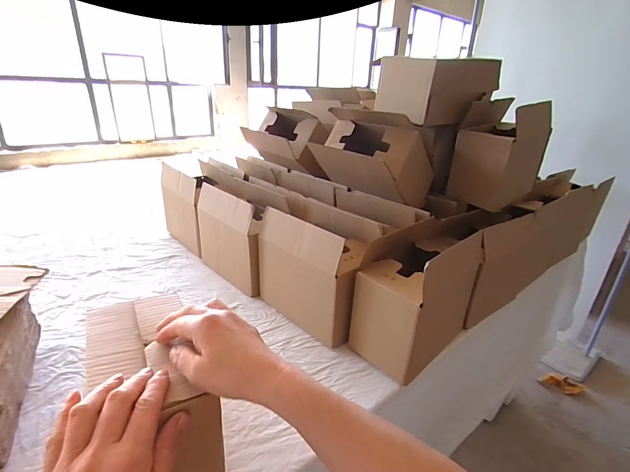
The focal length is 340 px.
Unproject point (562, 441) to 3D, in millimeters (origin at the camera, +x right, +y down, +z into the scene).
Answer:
(892, 742, 1244)

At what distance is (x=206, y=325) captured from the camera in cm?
31.7

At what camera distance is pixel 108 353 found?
0.359 m

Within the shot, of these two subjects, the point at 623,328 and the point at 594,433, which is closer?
the point at 594,433

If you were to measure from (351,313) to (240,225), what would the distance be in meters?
0.304

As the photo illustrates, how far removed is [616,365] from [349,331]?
1.641m

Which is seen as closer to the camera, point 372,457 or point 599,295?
point 372,457

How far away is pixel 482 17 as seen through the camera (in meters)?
1.890

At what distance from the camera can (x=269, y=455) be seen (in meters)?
0.461

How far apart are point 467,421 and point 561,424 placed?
627 mm

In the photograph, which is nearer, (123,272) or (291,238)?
(291,238)

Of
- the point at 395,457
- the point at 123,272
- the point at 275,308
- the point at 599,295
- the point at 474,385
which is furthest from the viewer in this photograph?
the point at 599,295

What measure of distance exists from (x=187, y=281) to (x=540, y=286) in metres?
1.114

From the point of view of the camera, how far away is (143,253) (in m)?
0.971

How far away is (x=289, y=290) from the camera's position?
709 mm

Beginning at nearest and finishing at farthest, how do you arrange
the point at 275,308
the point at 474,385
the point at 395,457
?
the point at 395,457 → the point at 275,308 → the point at 474,385

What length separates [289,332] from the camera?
2.271 feet

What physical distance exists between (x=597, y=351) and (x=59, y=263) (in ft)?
7.415

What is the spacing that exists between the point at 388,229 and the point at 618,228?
150.4 cm

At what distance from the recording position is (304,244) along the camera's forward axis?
25.20 inches

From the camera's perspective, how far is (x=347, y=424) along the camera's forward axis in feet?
0.931

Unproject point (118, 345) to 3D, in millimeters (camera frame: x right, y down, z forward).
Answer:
(-213, 118, 373)

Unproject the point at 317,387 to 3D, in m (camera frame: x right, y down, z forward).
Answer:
(0.003, 0.131, 0.297)
